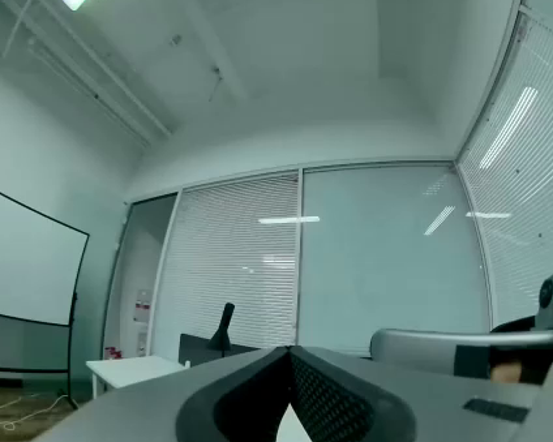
- What depth would a depth sensor at the camera report for the point at 211,296?
A: 0.70 m B: 0.36 m C: 1.36 m
- C
- Camera-to-point at 185,275 range?
A: 1.50 m B: 0.82 m C: 0.45 m
- A
- Can you tell me whether the point at 312,228 or the lamp at 224,325 is closer to the camera?
A: the lamp at 224,325 B: the point at 312,228
- A
